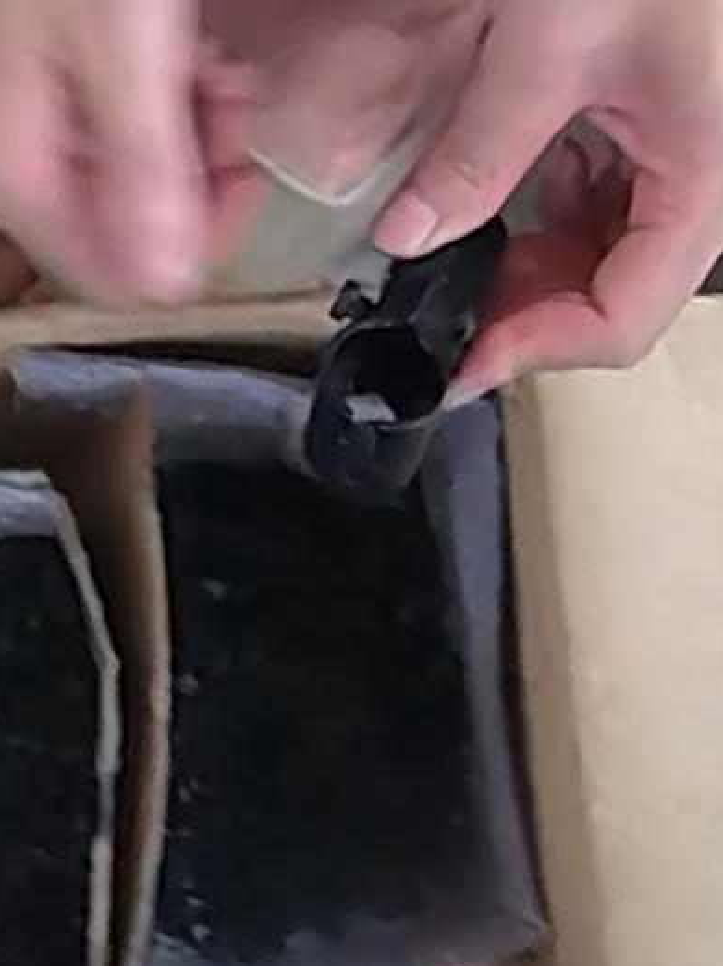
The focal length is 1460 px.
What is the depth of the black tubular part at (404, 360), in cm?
35.9
